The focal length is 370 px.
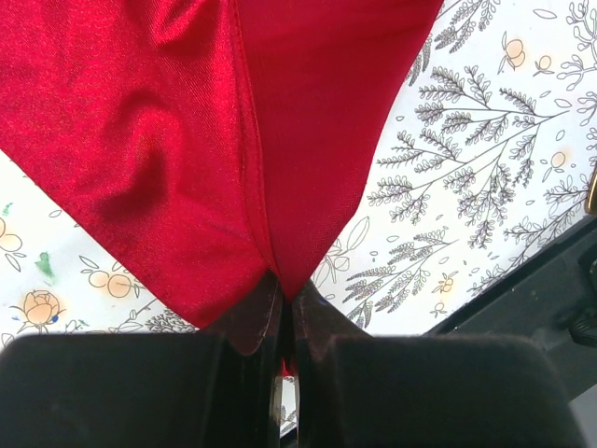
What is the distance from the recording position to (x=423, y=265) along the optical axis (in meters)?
0.212

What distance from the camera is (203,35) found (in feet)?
0.506

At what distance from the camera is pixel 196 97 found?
0.162 meters

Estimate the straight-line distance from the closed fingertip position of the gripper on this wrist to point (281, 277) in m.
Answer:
0.027

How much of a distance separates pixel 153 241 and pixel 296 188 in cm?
7.4

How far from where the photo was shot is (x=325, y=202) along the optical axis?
186 millimetres

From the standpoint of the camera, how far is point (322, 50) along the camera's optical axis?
0.167 meters

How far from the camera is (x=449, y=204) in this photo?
204 mm

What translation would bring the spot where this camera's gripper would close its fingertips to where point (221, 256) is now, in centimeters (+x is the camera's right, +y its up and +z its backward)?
(-3.3, 0.4, -3.3)

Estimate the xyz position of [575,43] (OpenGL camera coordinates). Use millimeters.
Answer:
(148, 96, -189)

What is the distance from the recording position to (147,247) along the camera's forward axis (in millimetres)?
177

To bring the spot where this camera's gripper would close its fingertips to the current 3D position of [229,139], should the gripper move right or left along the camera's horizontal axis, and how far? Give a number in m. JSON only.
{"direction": "left", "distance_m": 0.027}

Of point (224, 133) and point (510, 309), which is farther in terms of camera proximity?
point (510, 309)

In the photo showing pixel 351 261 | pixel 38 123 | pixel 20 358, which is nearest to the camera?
pixel 20 358

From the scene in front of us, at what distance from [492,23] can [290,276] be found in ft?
0.536

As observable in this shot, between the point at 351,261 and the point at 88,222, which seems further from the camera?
the point at 351,261

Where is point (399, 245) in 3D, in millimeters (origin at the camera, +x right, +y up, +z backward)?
(61, -10, -205)

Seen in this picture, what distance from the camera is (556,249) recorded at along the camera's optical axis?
0.227 m

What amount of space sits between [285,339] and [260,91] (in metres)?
0.115

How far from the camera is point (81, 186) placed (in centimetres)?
16.4

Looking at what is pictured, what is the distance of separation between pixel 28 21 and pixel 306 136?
0.400ft

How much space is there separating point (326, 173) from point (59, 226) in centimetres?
13.0

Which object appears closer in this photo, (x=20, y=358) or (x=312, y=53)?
(x=20, y=358)

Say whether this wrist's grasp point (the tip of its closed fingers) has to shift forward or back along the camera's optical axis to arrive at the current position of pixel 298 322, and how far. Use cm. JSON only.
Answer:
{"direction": "back", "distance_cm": 6.3}

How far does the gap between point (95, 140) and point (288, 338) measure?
0.125 m

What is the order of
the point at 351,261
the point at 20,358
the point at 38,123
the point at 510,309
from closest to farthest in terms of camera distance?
1. the point at 20,358
2. the point at 38,123
3. the point at 351,261
4. the point at 510,309

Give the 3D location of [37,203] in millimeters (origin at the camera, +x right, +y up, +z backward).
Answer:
(-116, 11, -165)
